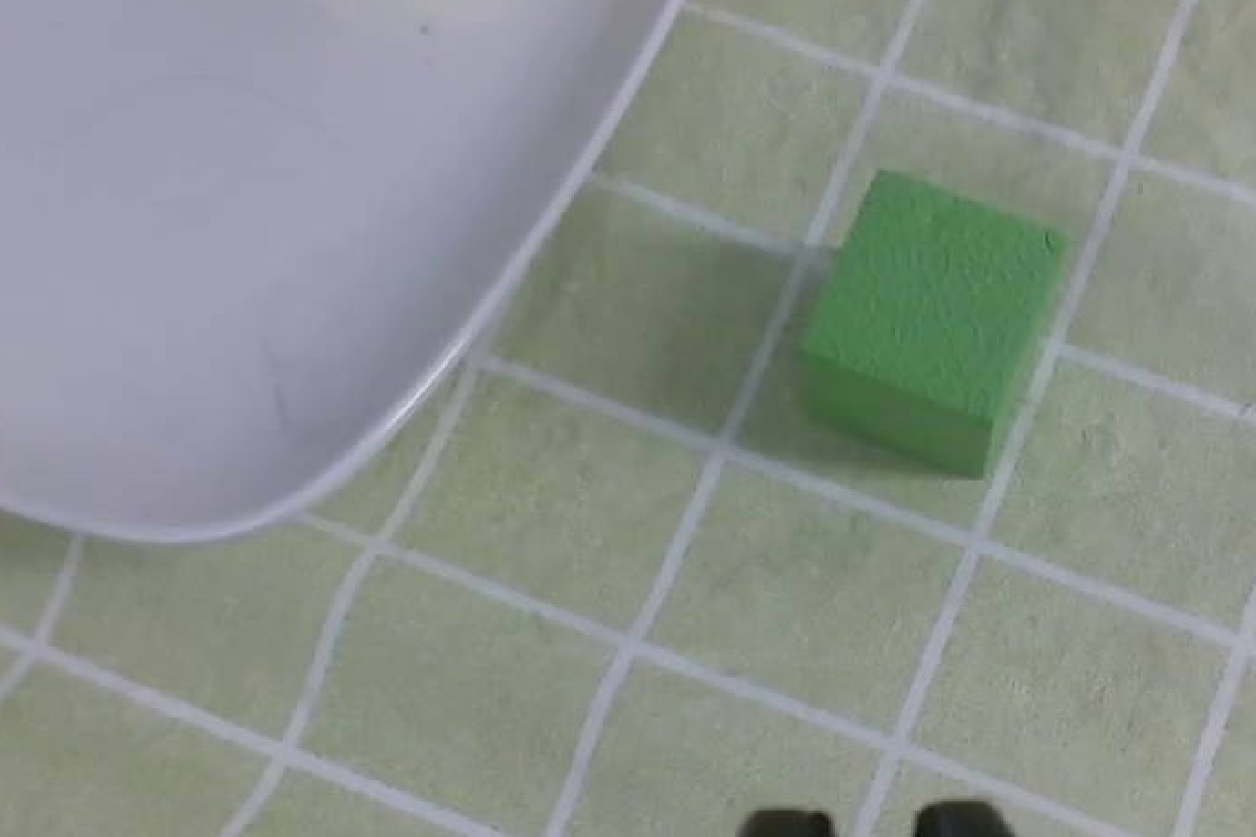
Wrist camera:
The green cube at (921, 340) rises 3.5 cm from the tabletop.
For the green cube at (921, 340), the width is 3.5 cm.
